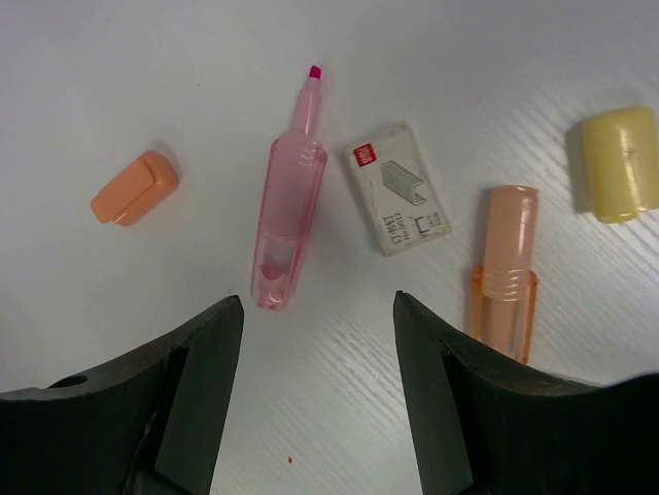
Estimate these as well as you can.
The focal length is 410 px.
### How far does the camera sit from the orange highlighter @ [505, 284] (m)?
The depth is 0.17m.

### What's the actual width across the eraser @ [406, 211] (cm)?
It measures about 3cm.

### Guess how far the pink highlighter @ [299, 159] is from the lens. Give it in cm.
Roughly 19cm.

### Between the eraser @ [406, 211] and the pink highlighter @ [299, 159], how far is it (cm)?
approx 6cm

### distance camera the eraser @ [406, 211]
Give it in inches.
That's 7in.

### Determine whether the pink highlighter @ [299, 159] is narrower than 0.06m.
yes

